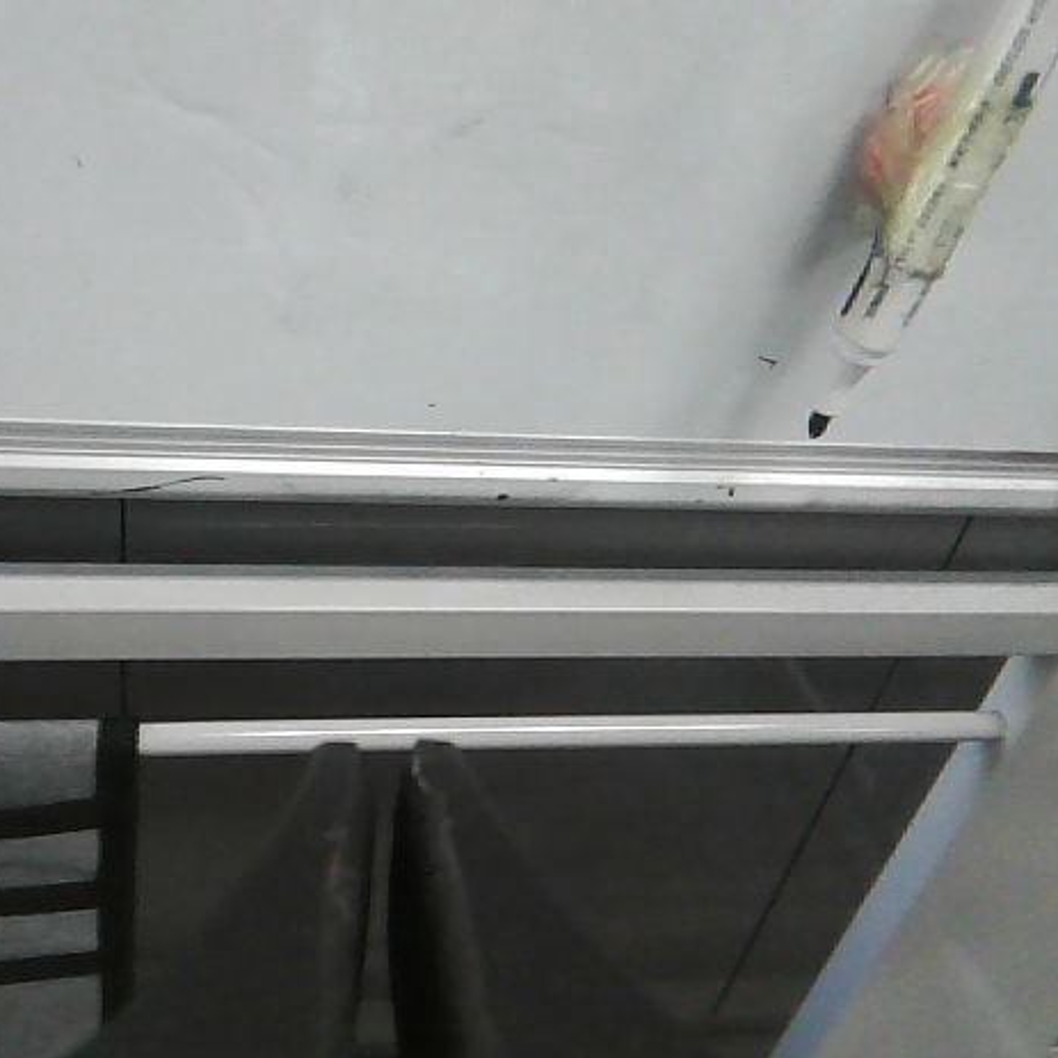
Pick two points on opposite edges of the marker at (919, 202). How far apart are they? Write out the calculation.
Actual size ≈ 2.5 cm
Endpoints: (862, 171), (964, 227)
Apparent size = √((964 - 862)² + (227 - 171)²) = 116 px
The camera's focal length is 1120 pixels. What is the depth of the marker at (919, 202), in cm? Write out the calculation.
Distance = focal length × actual size / apparent size = 1120 × 2.5 / 116 = 24.1 cm
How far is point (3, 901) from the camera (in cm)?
35.4
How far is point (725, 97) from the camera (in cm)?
24.2
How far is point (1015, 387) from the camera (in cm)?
30.0
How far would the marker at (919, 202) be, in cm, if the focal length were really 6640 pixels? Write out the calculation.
Distance = focal length × actual size / apparent size = 6640 × 2.5 / 116 = 143.1 cm
